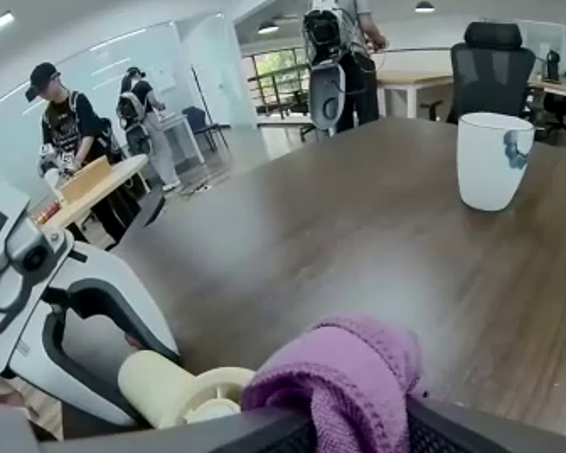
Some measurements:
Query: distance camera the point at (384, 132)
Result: 21.2 in.
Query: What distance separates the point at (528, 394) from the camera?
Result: 3.0 in.
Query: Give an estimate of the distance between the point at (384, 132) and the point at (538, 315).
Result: 20.3 in.
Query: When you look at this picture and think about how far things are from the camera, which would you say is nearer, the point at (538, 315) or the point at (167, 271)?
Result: The point at (538, 315).
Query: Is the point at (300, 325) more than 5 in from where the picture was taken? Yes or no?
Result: Yes.
